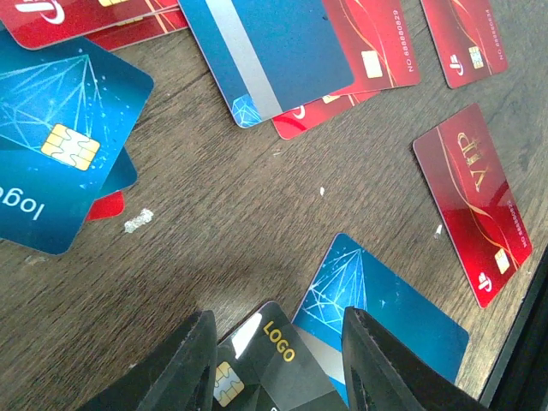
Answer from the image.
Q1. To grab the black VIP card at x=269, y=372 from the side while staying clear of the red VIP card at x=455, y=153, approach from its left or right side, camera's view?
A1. left

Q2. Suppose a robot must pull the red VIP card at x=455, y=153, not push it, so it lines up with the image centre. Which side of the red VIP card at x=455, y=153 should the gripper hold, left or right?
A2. left

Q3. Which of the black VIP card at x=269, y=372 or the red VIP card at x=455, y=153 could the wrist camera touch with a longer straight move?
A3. the red VIP card

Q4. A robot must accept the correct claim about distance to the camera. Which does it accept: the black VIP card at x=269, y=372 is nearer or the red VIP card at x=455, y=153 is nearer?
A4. the black VIP card is nearer

